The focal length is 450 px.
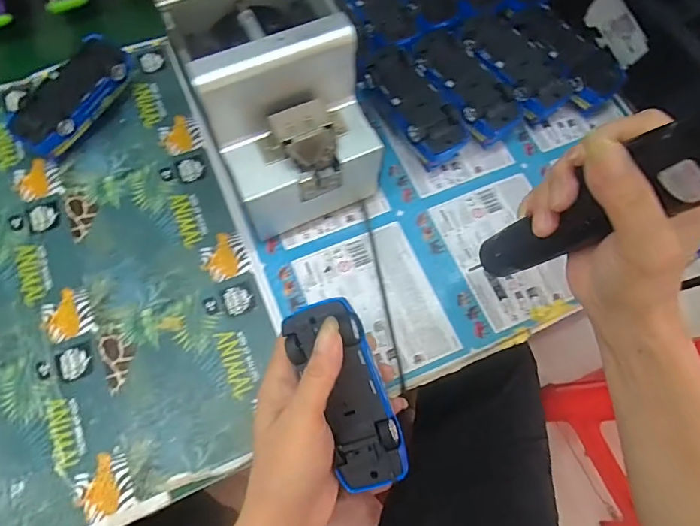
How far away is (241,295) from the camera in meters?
0.401

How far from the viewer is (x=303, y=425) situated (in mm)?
267

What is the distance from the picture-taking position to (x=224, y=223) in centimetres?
42.8

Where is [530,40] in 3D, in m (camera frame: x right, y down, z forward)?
(0.190, -0.234, 0.472)

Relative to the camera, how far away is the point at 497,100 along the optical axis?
44.4 cm

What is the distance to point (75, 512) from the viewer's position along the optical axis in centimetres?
33.6

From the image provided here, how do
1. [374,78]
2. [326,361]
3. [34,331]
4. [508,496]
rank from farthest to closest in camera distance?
[508,496], [374,78], [34,331], [326,361]

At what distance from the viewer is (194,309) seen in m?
0.394

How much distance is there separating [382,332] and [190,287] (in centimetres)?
17.6

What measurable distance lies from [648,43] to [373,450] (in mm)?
474

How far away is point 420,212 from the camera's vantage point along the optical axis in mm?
436

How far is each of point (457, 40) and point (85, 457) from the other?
509 millimetres

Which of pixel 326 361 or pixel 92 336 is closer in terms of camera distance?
pixel 326 361

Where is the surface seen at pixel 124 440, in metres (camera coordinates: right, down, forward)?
(-0.177, 0.139, 0.352)

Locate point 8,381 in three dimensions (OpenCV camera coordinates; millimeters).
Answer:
(-278, 96, 366)

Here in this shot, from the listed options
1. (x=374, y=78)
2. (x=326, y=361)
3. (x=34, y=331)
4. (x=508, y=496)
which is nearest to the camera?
(x=326, y=361)

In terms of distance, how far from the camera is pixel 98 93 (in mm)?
431

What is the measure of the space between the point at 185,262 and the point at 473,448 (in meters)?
0.390

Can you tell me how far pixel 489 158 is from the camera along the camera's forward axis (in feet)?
1.513

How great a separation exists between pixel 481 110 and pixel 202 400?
367 millimetres

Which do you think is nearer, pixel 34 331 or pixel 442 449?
pixel 34 331

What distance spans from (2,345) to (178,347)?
146 mm

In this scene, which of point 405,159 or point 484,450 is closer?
point 405,159
